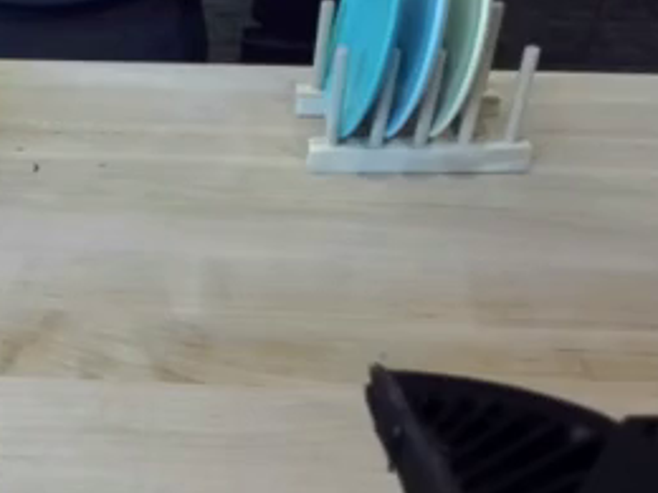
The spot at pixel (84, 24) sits 1.35 m from the camera.
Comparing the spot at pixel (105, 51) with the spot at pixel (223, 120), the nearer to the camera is the spot at pixel (223, 120).
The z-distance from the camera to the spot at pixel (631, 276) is 0.50 m.
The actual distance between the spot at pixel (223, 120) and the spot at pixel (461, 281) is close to 0.19 m.
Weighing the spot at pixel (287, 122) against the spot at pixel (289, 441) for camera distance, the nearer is the spot at pixel (289, 441).
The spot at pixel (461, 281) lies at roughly 0.48 m from the camera.
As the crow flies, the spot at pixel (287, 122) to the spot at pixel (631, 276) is 0.22 m.
